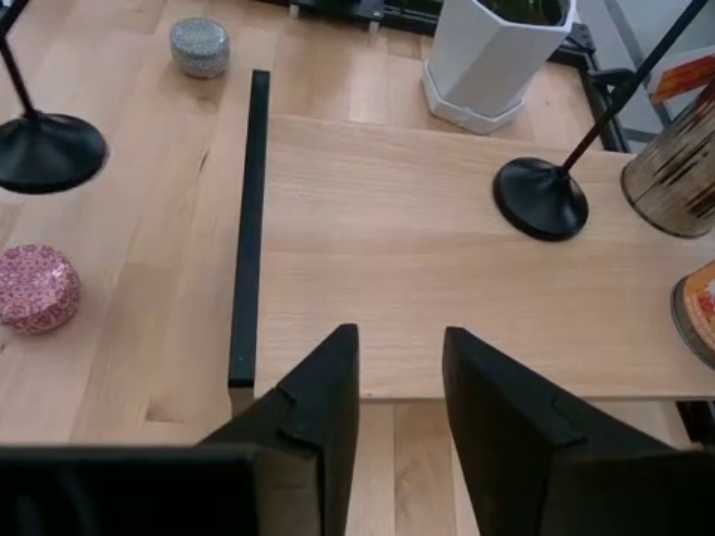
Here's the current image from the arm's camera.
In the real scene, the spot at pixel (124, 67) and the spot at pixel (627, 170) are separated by 19.8 inches, point to point.
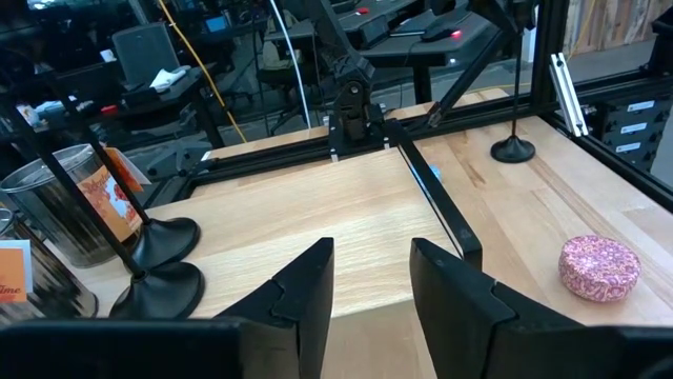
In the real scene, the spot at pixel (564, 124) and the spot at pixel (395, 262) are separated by 22.4 inches, point to point.
